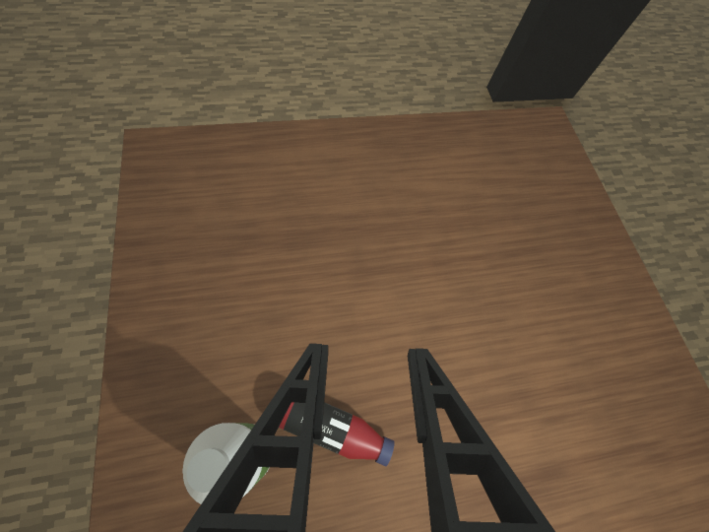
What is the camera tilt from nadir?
about 24 degrees
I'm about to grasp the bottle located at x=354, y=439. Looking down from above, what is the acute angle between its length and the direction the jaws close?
about 20 degrees
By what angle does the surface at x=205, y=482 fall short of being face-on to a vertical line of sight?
about 0 degrees
